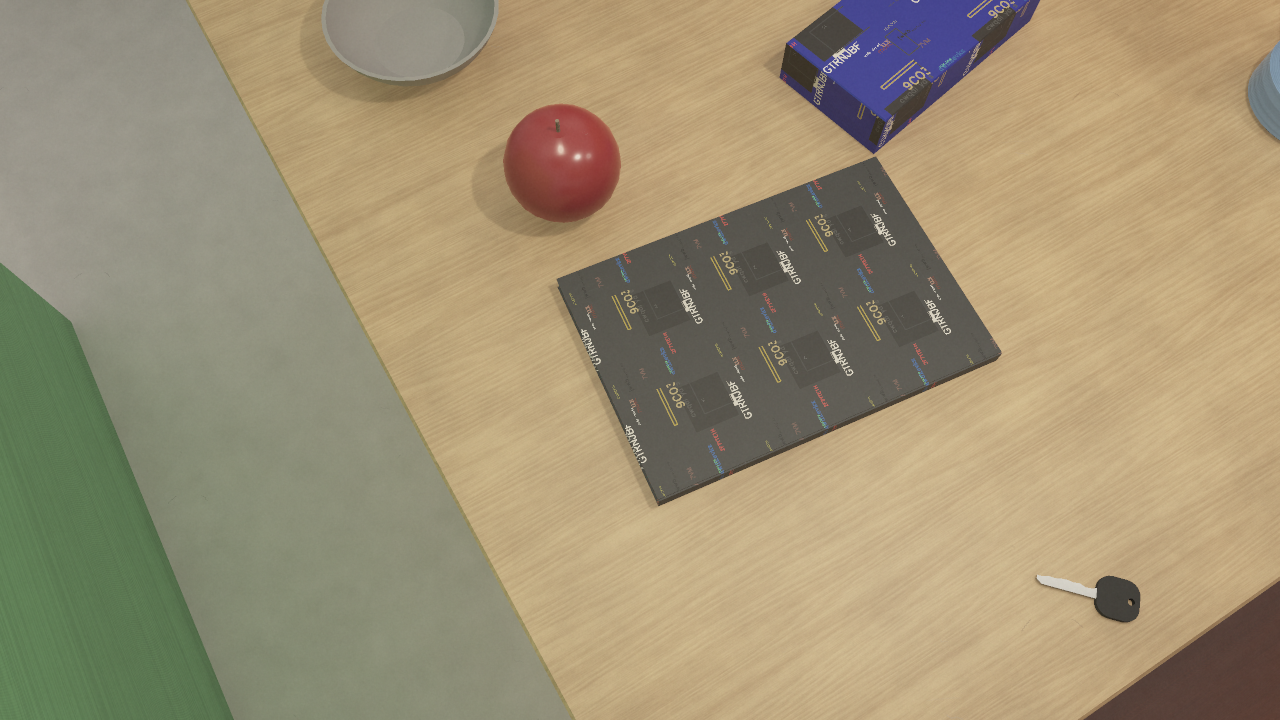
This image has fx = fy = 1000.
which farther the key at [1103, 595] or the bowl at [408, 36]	the bowl
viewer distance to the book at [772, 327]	0.63 m
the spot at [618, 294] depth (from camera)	0.64 m
